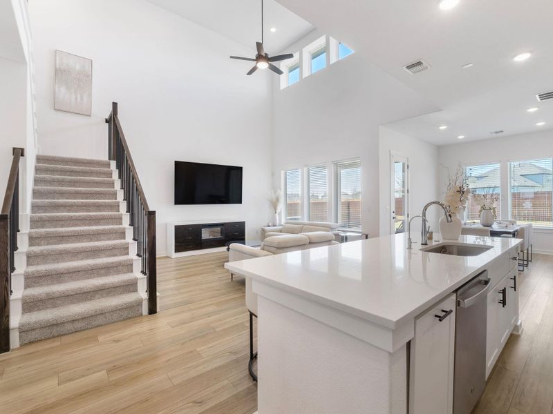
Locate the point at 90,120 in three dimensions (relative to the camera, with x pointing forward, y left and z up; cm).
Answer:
(567, 379, 177)

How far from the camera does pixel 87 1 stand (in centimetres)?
567

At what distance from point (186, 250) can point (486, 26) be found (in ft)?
20.3

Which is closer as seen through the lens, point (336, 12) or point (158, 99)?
point (336, 12)

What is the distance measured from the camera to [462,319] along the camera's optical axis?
4.12 ft

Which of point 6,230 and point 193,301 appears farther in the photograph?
point 193,301

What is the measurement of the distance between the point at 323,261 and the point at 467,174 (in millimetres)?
7419

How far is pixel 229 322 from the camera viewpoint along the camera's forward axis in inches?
107

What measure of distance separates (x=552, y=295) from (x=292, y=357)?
4.03 meters

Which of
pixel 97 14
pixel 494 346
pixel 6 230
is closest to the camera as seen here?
pixel 494 346

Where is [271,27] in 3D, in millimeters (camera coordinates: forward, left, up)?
(7208, 122, 4813)

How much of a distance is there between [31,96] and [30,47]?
0.58 meters

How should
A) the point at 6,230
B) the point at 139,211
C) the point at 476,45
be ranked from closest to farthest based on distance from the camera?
the point at 6,230 → the point at 476,45 → the point at 139,211

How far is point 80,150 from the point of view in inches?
219

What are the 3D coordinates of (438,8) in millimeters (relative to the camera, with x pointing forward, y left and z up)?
(2225, -1390, 1699)

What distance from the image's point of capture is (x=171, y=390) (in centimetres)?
178

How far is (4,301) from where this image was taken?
2.27 metres

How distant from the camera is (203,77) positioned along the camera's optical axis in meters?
7.14

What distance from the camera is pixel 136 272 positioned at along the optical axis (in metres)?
3.23

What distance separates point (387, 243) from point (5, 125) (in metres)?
4.13

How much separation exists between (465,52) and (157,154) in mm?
6040

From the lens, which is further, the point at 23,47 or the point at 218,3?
the point at 218,3

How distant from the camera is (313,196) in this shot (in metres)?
7.39
